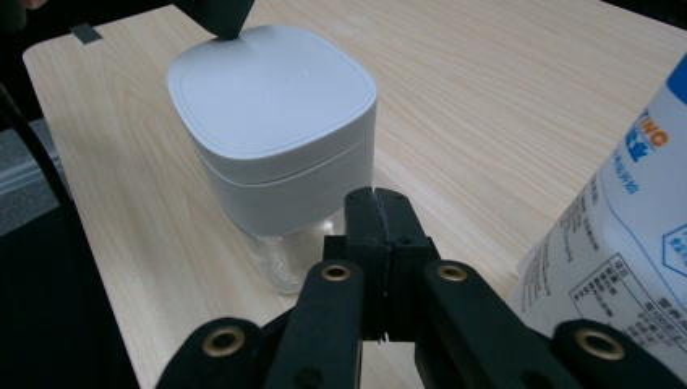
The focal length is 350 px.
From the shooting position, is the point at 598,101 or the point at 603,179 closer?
the point at 603,179

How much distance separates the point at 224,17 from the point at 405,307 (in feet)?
0.459

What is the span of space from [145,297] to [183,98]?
0.430ft

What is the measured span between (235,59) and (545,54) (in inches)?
13.35

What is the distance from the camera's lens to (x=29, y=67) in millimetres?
356

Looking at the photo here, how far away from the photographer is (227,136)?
0.401 ft

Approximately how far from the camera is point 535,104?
12.18 inches

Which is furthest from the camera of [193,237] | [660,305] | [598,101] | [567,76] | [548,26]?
[548,26]

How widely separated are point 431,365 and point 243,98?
0.112 m

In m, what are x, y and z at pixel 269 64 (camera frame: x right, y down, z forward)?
(-0.031, -0.055, 0.149)

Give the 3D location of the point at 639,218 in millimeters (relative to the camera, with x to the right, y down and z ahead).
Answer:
(74, 6, 87)

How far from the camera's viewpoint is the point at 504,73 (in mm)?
339

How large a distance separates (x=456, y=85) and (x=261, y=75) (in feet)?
0.774

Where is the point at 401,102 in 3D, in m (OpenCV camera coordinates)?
(0.052, -0.081, 0.311)

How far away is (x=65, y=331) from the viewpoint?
0.276 meters

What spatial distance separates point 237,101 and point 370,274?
8.9 cm

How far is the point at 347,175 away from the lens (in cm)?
14.5

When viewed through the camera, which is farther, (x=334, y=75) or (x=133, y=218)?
(x=133, y=218)

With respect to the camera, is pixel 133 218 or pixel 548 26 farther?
pixel 548 26

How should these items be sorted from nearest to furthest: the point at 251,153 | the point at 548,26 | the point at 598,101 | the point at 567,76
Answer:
the point at 251,153, the point at 598,101, the point at 567,76, the point at 548,26

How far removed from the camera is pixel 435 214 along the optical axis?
23.8 cm

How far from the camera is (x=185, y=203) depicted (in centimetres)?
24.7

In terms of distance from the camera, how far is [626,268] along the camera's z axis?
0.090 meters
